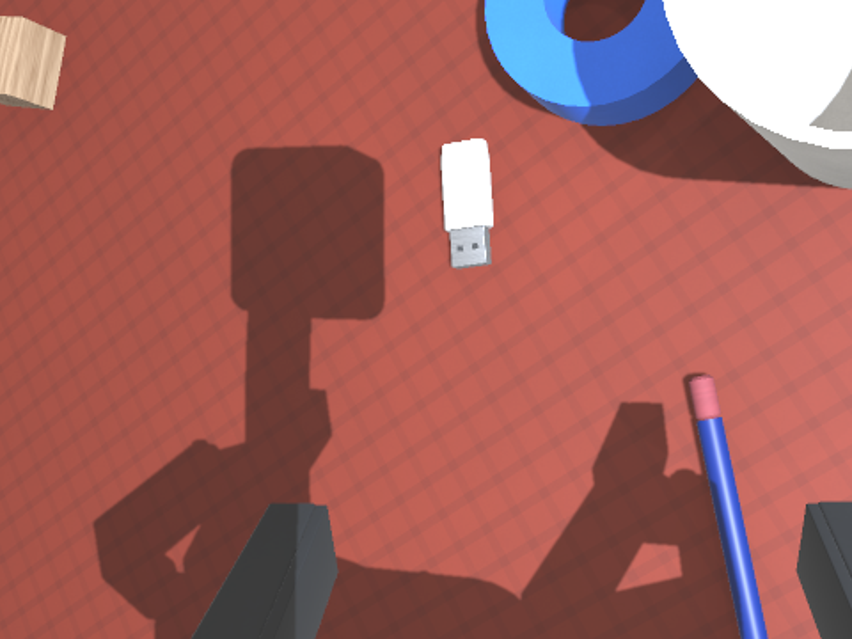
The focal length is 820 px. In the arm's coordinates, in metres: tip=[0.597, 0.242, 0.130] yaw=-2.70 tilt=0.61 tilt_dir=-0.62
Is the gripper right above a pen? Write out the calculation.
Pen: pixel (726, 508)
Spot straight below the gripper: (685, 470)
Offset right in the picture ≈ 0.012 m
Offset up in the picture ≈ -0.009 m
Picture right, in the arm's axes = (cos(yaw), sin(yaw)) = (cos(-2.70), sin(-2.70)) = (-0.904, -0.427)
Picture up, in the arm's axes = (-sin(yaw), cos(yaw)) = (0.427, -0.904)
Move = offset right × picture right + offset up × picture up = 0.012 × (-0.904, -0.427) + (-0.009) × (0.427, -0.904) = (-0.015, 0.003) m
Goal = tip + move = (0.597, 0.242) + (-0.015, 0.003) = (0.582, 0.245) m
Length of the move = √((-0.015)² + 0.003²) = 0.015 m
Lined up (within 0.02 m)? 0.015 < 0.02, so yes
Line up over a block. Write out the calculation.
Block: pixel (18, 61)
Spot straight below the gripper: (685, 470)
Offset right in the picture ≈ -0.255 m
Offset up in the picture ≈ 0.151 m
Picture right, in the arm's axes = (cos(yaw), sin(yaw)) = (cos(-2.70), sin(-2.70)) = (-0.904, -0.427)
Picture up, in the arm's axes = (-sin(yaw), cos(yaw)) = (0.427, -0.904)
Move = offset right × picture right + offset up × picture up = -0.255 × (-0.904, -0.427) + 0.151 × (0.427, -0.904) = (0.295, -0.028) m
Goal = tip + move = (0.597, 0.242) + (0.295, -0.028) = (0.892, 0.214) m
Length of the move = √(0.295² + (-0.028)²) = 0.296 m
Already lined up (within 0.02 m)? 0.296 ≥ 0.02, so no
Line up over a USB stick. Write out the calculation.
USB stick: pixel (467, 201)
Spot straight below the gripper: (685, 470)
Offset right in the picture ≈ -0.067 m
Offset up in the picture ≈ 0.084 m
Picture right, in the arm's axes = (cos(yaw), sin(yaw)) = (cos(-2.70), sin(-2.70)) = (-0.904, -0.427)
Picture up, in the arm's axes = (-sin(yaw), cos(yaw)) = (0.427, -0.904)
Move = offset right × picture right + offset up × picture up = -0.067 × (-0.904, -0.427) + 0.084 × (0.427, -0.904) = (0.096, -0.047) m
Goal = tip + move = (0.597, 0.242) + (0.096, -0.047) = (0.693, 0.195) m
Length of the move = √(0.096² + (-0.047)²) = 0.107 m
Already lined up (within 0.02 m)? 0.107 ≥ 0.02, so no
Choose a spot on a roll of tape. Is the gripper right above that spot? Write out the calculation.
Roll of tape: pixel (590, 71)
Spot straight below the gripper: (685, 470)
Offset right in the picture ≈ -0.022 m
Offset up in the picture ≈ 0.114 m
Picture right, in the arm's axes = (cos(yaw), sin(yaw)) = (cos(-2.70), sin(-2.70)) = (-0.904, -0.427)
Picture up, in the arm's axes = (-sin(yaw), cos(yaw)) = (0.427, -0.904)
Move = offset right × picture right + offset up × picture up = -0.022 × (-0.904, -0.427) + 0.114 × (0.427, -0.904) = (0.069, -0.094) m
Goal = tip + move = (0.597, 0.242) + (0.069, -0.094) = (0.666, 0.148) m
Length of the move = √(0.069² + (-0.094)²) = 0.117 m
Lined up (within 0.02 m)? 0.117 ≥ 0.02, so no
